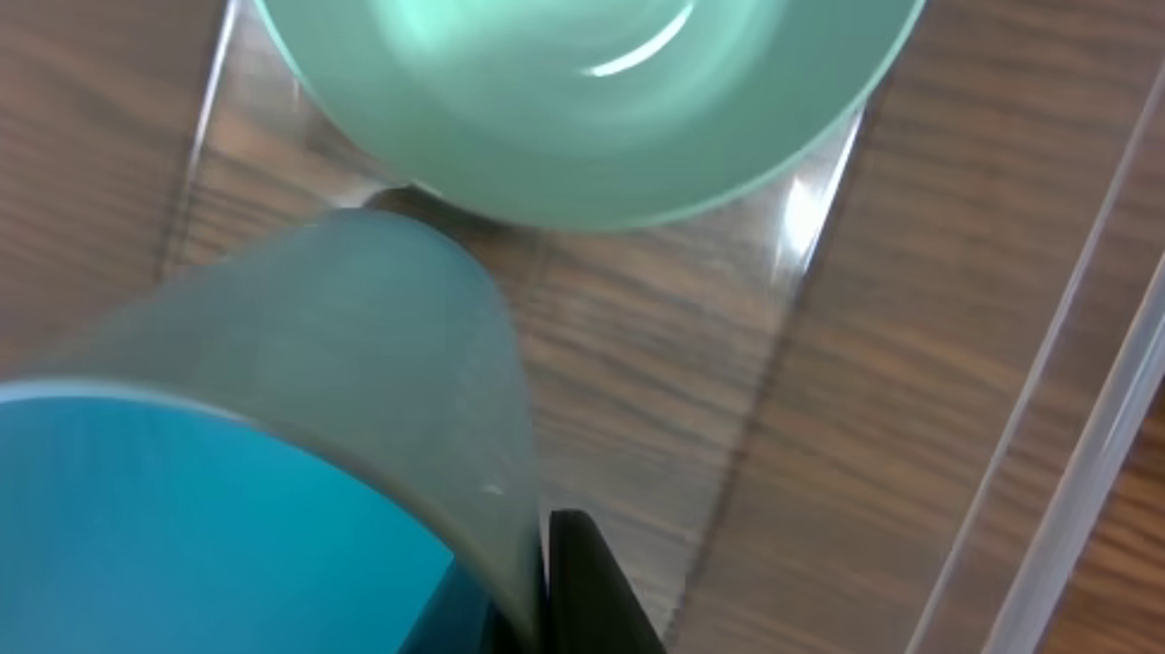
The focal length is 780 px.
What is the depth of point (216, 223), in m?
0.20
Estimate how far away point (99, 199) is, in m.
0.20
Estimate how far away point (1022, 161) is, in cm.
19.6
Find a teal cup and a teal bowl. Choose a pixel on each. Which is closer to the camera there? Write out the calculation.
Teal cup: pixel (206, 516), depth ~ 13.2 cm
Teal bowl: pixel (583, 25), depth ~ 17.1 cm
Compare the depths: 13.2 < 17.1
Answer: teal cup
